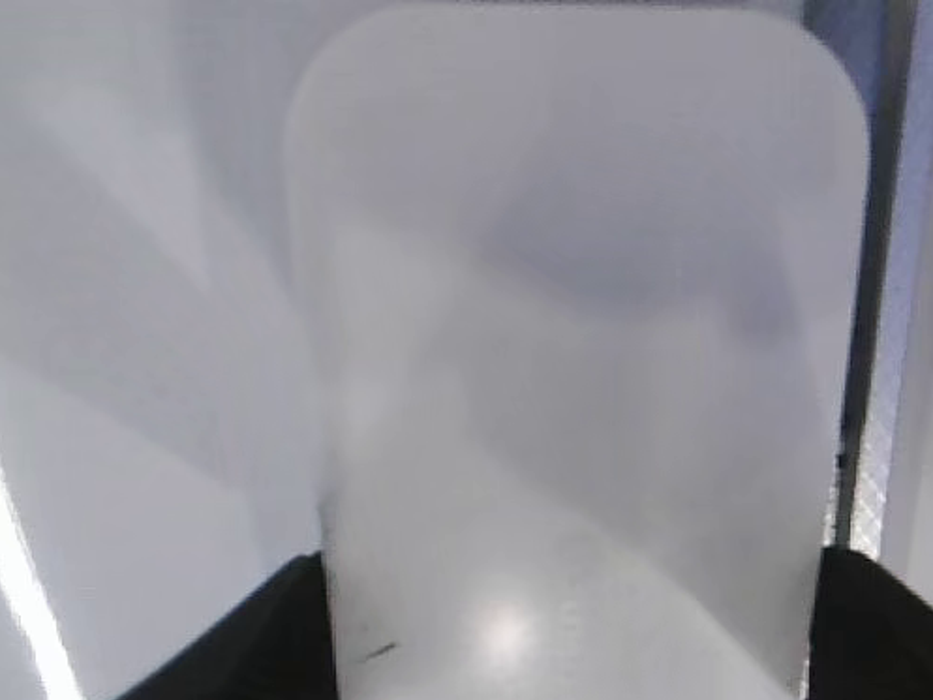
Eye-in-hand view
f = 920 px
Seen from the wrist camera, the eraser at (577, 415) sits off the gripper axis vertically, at 3.1 cm up.
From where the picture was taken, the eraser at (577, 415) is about 10.1 cm away.
